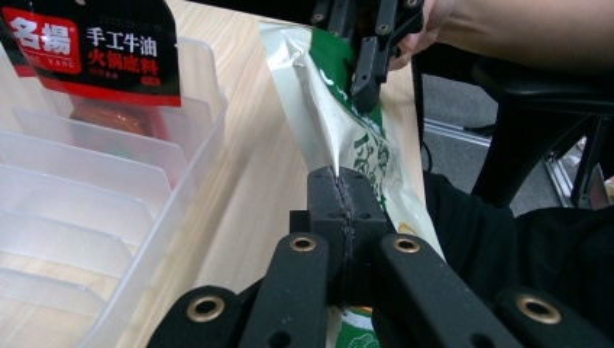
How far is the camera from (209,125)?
0.864ft

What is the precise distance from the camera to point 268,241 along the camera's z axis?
246mm

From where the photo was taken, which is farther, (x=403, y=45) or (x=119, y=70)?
(x=403, y=45)

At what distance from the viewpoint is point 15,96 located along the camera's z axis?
22.1 cm

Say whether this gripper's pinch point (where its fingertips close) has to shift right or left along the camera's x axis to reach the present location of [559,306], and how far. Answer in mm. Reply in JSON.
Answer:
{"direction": "right", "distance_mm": 34}

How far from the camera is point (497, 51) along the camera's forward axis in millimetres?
337

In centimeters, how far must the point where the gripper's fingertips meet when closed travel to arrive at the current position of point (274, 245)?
14.5

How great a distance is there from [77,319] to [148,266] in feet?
0.169

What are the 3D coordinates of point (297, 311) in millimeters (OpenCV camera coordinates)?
(-1, 23, 53)

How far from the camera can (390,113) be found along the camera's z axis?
0.377m

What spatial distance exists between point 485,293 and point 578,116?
22.8 centimetres

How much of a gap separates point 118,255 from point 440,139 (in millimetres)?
1385

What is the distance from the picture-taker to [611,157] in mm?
1265

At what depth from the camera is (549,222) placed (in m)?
0.343

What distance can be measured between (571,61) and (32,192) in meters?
0.497

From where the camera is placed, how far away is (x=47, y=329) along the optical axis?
18.7cm

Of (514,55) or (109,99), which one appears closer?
(109,99)

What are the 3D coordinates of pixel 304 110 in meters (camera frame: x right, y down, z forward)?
(0.000, -0.024, 0.120)

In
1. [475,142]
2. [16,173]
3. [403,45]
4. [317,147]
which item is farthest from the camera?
[475,142]

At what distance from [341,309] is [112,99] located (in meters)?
0.211

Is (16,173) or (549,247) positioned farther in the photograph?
(549,247)

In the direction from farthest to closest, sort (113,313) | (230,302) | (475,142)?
1. (475,142)
2. (113,313)
3. (230,302)

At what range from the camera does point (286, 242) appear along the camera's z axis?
0.072 m

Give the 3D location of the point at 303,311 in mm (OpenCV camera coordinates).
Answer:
(0, 23, 53)

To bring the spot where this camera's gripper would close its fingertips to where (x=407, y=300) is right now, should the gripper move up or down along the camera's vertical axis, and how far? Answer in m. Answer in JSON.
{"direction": "down", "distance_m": 0.017}

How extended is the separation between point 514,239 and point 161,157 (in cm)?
35.7

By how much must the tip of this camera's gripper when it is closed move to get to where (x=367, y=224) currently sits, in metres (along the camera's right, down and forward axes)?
(0.005, 0.006, -0.033)
